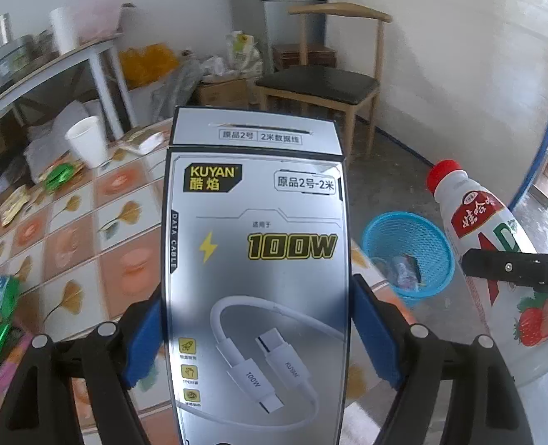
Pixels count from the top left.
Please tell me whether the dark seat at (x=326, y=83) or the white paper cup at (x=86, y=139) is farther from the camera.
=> The dark seat.
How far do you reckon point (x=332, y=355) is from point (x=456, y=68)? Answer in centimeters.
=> 122.1 centimeters.
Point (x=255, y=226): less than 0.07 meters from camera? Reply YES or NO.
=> NO.
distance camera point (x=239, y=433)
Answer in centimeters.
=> 8.2 centimeters.
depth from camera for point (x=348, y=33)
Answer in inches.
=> 46.2 inches.
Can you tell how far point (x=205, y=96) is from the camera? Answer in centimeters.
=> 130.4 centimeters.
